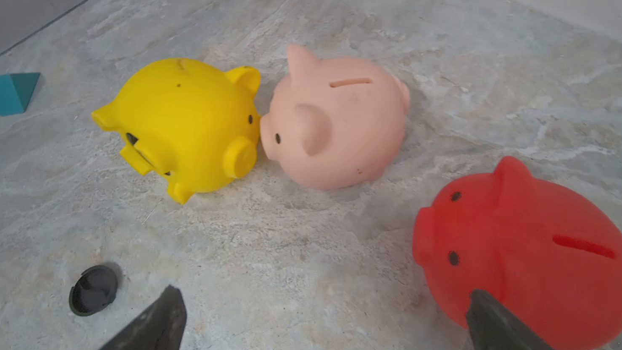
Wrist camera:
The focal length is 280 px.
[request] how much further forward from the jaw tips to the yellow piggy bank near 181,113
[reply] approx. 13.4cm
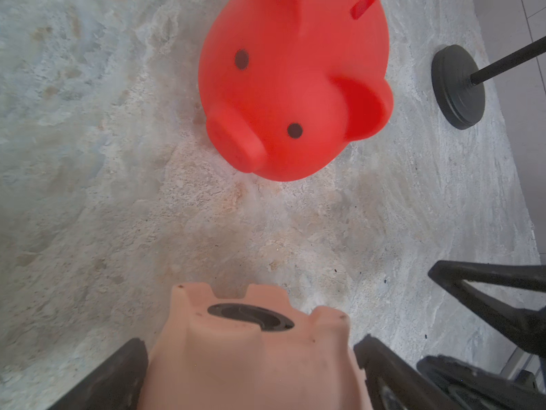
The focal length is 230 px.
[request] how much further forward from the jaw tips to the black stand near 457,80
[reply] approx. 31.4cm
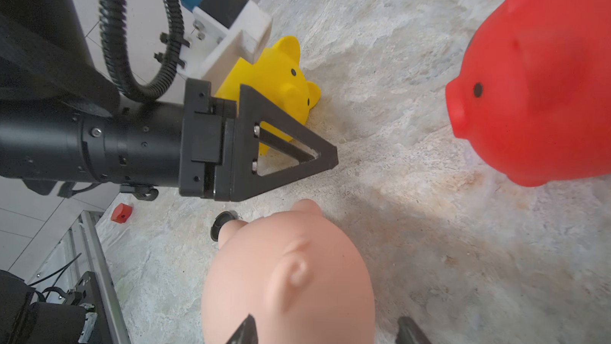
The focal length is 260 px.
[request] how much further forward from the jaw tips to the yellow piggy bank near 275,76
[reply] approx. 22.1cm
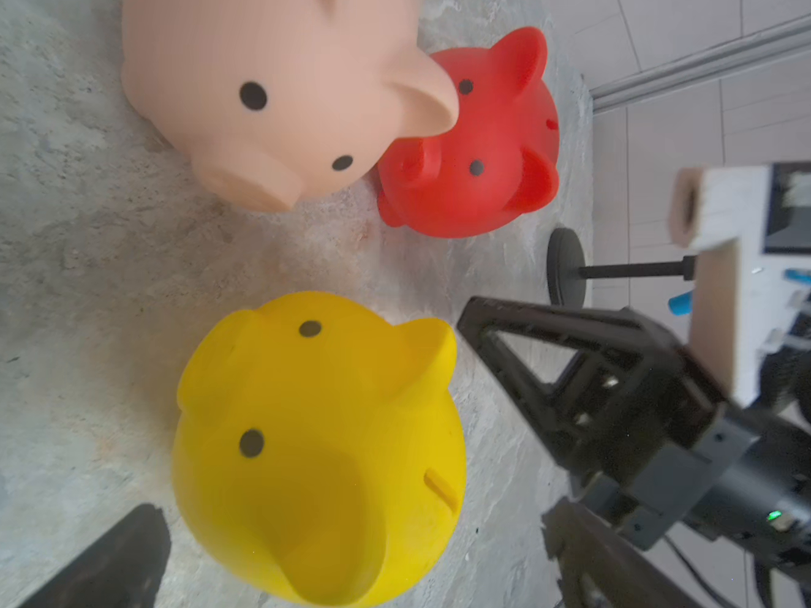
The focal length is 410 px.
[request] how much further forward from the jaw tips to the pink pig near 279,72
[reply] approx. 6.7cm
